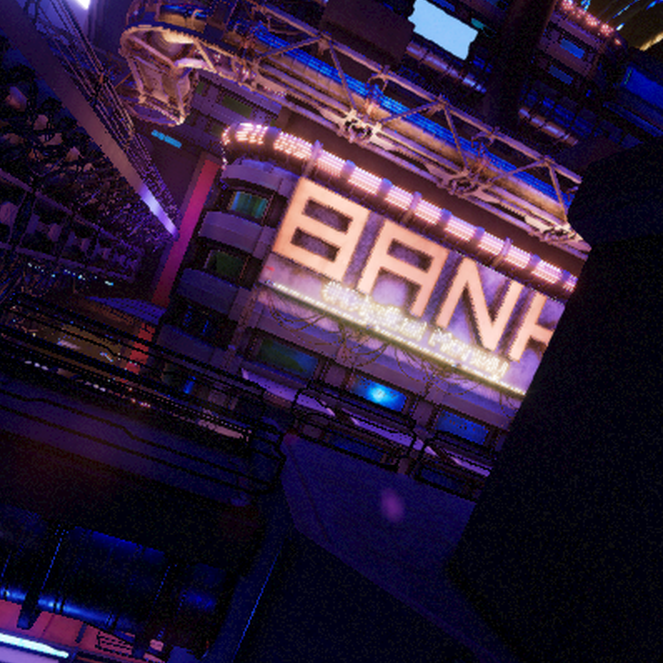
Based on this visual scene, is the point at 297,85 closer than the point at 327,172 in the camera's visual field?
Yes

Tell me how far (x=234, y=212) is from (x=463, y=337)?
12485 mm

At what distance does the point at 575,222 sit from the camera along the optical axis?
6861mm

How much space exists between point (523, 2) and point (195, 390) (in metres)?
50.2

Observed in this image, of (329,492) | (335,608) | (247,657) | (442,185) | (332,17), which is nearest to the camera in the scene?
(335,608)

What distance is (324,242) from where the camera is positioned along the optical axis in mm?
24030

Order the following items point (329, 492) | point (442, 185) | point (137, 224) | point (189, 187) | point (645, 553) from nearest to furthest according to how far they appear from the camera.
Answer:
1. point (645, 553)
2. point (329, 492)
3. point (442, 185)
4. point (137, 224)
5. point (189, 187)

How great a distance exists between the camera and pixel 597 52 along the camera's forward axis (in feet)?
202

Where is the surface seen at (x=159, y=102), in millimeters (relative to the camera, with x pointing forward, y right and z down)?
(30188, -9378, -12202)

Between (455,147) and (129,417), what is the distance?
1750 cm

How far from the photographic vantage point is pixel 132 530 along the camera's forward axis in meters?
6.30

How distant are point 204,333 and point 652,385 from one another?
22.6 meters

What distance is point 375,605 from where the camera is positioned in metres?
4.77

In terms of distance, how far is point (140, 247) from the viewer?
1783 inches

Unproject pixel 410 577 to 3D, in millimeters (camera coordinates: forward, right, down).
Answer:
(5692, 877, 2749)

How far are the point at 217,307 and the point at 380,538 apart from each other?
1947 cm

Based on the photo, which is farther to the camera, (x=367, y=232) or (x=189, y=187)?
(x=189, y=187)

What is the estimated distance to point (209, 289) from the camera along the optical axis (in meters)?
25.0

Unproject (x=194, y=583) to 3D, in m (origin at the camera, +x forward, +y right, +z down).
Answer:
(6.88, -1.88, 3.44)

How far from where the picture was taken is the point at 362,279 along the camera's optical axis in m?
24.1

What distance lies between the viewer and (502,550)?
5753 millimetres

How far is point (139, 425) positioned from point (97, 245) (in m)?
23.9

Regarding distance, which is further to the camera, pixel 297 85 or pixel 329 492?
pixel 297 85
